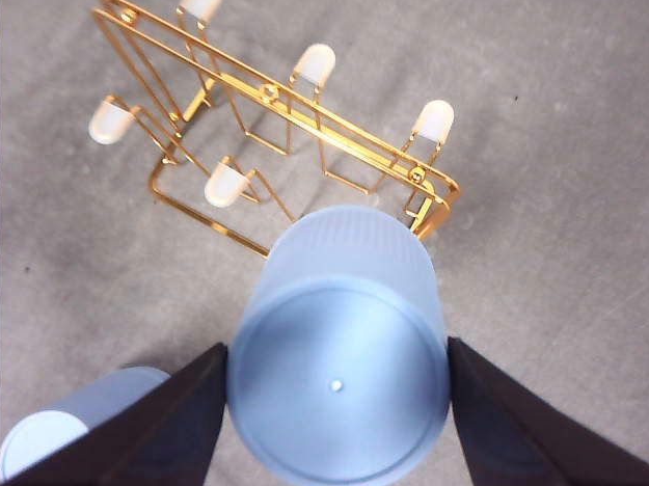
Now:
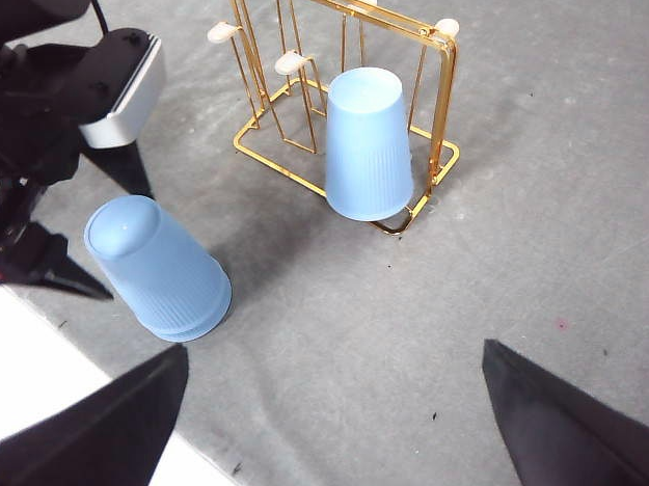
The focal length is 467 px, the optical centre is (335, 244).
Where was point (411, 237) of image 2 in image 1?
hidden
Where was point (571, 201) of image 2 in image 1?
[557, 255]
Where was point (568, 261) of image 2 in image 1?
[552, 332]
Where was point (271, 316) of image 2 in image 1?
hidden
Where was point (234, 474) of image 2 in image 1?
out of view
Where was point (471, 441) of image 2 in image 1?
out of view
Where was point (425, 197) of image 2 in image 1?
hidden
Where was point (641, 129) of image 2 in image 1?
[636, 148]
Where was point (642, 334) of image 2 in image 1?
[619, 411]
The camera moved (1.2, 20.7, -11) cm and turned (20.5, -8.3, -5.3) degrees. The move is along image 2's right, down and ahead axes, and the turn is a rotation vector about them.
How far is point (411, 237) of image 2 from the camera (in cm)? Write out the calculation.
Same point in image 1: hidden, so can't triangulate
Depth by eye ≈ 45.3 cm
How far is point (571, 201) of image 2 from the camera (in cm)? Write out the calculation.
Same point in image 1: (557, 255)
Lens distortion: small
Corrected for the turn = (557, 255) rotated by (-20.5, 8.3, 5.3) degrees = (662, 470)
Disparity in y = 470 − 201 = 269 px
Pixels from centre = 470 − 244 = 226 px
Depth = (focal length × move down − pixels from centre × move ahead) ÷ disparity = (467 × 20.7 − 226 × (-11)) ÷ 269 = (9666.9 − (-2486)) ÷ 269 = 12152.9 ÷ 269 = 45.2 cm
